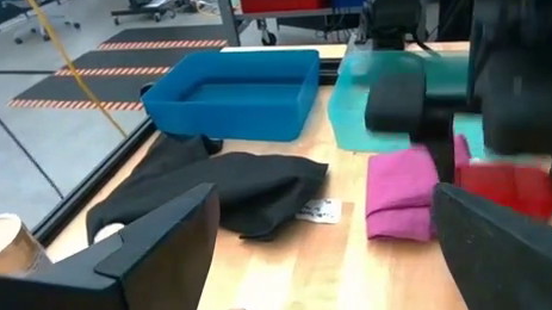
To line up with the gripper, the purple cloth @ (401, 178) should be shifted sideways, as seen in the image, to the left.
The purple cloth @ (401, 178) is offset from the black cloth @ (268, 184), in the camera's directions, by 5.7 inches right, 0.2 inches up and 0.1 inches forward.
